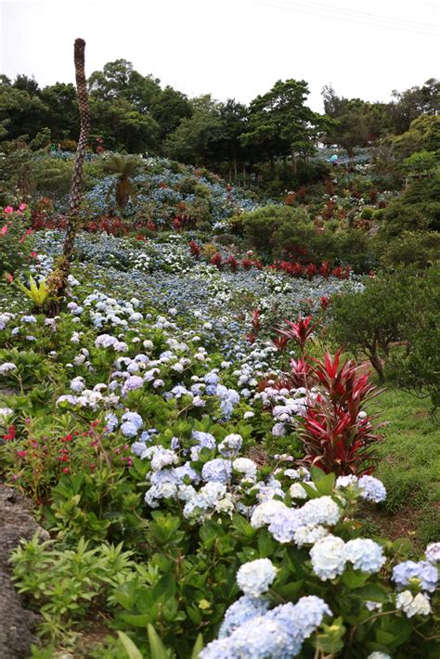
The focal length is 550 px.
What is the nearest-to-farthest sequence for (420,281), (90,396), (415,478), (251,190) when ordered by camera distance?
1. (90,396)
2. (415,478)
3. (420,281)
4. (251,190)

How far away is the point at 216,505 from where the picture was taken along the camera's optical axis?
2.14 meters

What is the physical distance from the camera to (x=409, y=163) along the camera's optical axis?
1855 cm

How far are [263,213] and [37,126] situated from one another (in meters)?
15.5

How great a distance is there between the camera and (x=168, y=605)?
1729mm

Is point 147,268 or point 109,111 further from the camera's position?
point 109,111

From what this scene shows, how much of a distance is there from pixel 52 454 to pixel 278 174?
2513 cm

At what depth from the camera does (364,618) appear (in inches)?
60.6

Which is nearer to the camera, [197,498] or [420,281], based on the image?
[197,498]

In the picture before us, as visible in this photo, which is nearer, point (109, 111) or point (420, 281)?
point (420, 281)

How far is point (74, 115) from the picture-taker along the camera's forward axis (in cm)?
2752

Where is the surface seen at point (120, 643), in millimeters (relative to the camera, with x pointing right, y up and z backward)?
(-314, -988, -1723)

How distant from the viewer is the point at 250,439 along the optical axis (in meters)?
3.83

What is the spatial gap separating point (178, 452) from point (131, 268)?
8.54m

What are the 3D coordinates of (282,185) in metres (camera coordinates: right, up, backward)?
(2.91, 6.69, -25.41)

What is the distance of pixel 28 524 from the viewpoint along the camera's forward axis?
8.05ft

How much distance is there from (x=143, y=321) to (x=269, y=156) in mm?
22590

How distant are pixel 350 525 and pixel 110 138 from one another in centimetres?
2826

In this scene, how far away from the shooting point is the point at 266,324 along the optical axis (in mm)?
8547

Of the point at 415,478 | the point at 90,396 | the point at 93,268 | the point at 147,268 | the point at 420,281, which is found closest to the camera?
the point at 90,396

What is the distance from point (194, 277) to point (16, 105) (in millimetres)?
17014

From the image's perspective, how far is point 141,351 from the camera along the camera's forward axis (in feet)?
17.4

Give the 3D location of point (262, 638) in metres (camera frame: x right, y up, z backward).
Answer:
(0.10, -0.71, -1.26)
